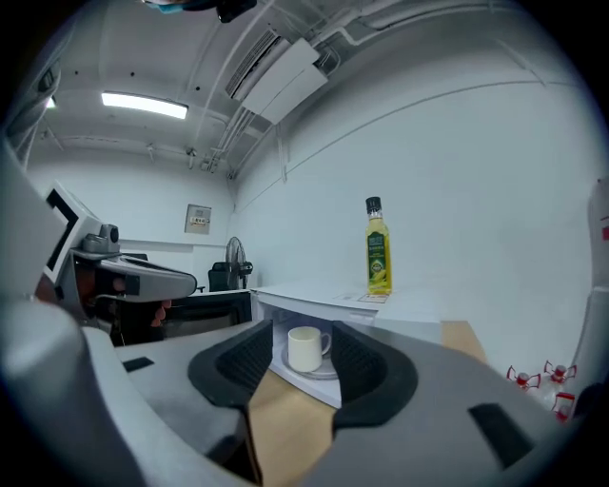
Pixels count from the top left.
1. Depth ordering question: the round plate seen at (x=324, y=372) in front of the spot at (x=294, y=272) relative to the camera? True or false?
true
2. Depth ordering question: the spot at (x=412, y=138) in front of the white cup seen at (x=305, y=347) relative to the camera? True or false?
false
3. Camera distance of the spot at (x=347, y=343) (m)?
0.07
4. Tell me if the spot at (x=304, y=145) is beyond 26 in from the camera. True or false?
true
